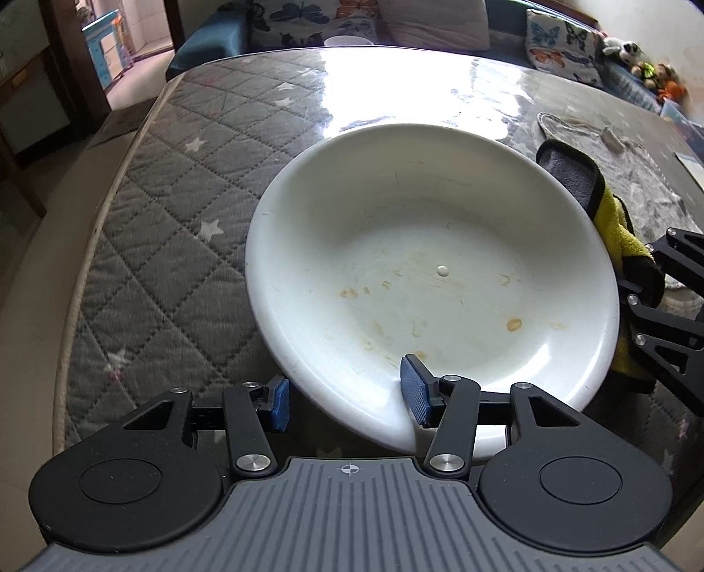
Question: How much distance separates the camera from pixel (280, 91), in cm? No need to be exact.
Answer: Approximately 32 centimeters.

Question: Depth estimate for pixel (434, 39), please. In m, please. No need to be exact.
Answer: About 1.18 meters.

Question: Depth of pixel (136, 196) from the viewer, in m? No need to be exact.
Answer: I'd estimate 0.24 meters.

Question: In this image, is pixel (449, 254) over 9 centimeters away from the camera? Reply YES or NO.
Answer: YES

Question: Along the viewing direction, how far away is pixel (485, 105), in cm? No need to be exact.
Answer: 33 centimeters or so.

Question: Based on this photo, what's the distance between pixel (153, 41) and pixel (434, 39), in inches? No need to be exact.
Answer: About 127 inches apart.

